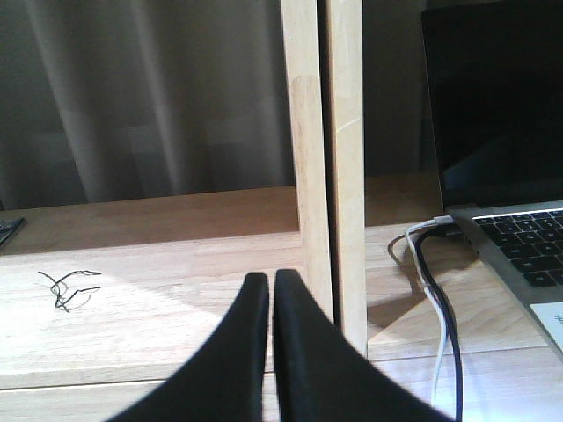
Is the distance from the camera to the spot at (x=292, y=46) smaller than the distance from the camera to the spot at (x=254, y=161)?
A) Yes
B) No
-> A
From the viewpoint of this shot, is the spot at (x=112, y=276) under 30 in away?
A) No
B) Yes
-> B
distance from camera to the spot at (x=423, y=371)?
A) 13 in
B) 7 in
-> A
